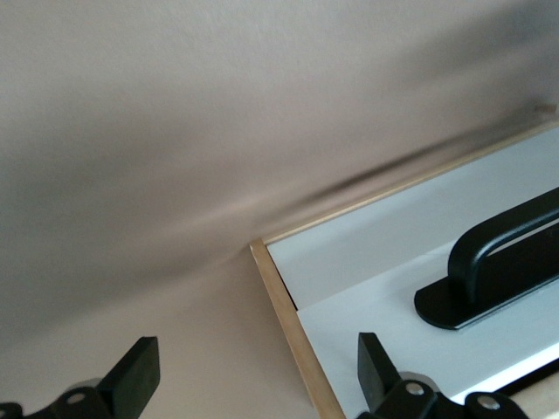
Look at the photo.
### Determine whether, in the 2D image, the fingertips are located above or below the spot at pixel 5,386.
Above.

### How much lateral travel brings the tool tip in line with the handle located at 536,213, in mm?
146 millimeters right.

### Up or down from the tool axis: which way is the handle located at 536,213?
Up.

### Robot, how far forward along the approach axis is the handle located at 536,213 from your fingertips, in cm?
2.0 centimeters.

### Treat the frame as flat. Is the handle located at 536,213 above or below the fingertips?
Above.

